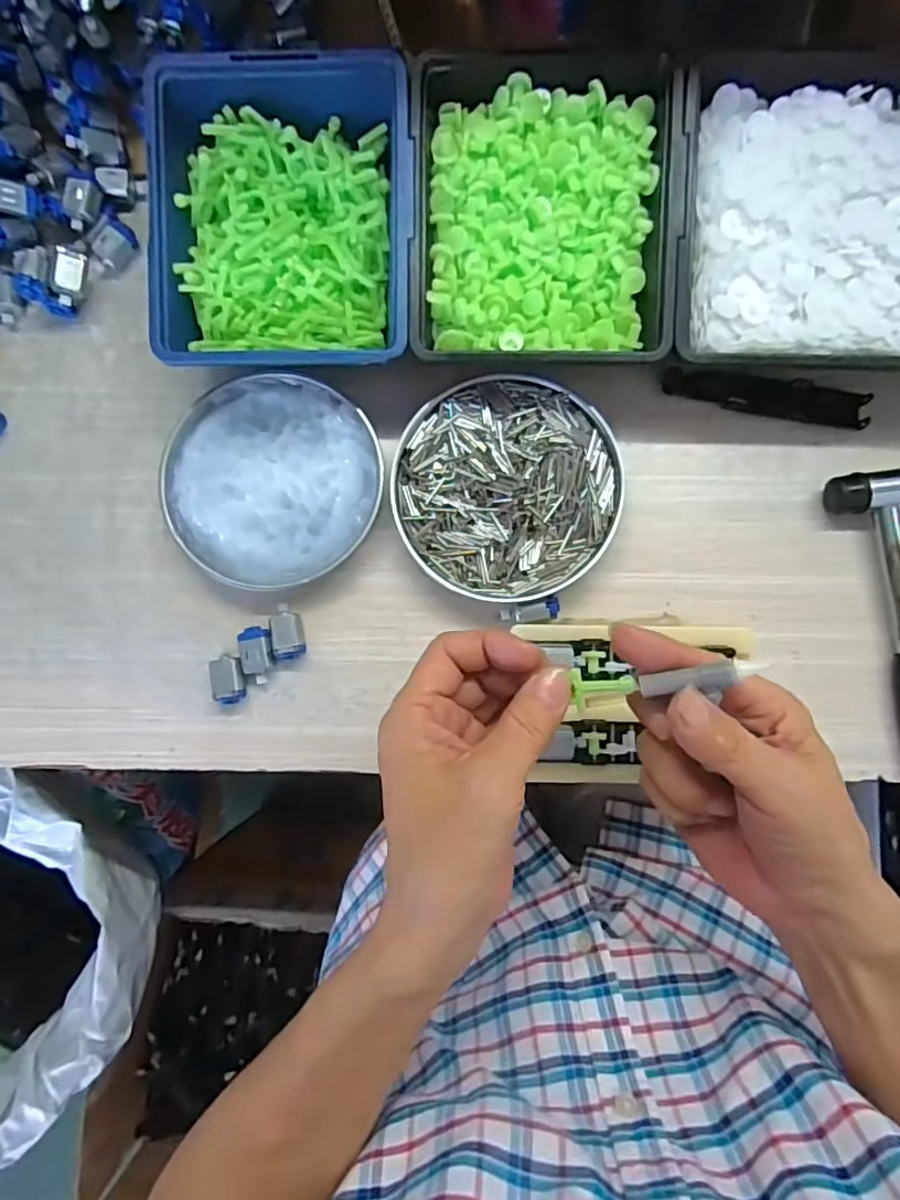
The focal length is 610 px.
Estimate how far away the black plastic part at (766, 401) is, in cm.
37.7
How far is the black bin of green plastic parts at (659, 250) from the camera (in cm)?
34.8
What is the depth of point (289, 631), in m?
0.37
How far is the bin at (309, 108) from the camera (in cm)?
35.8
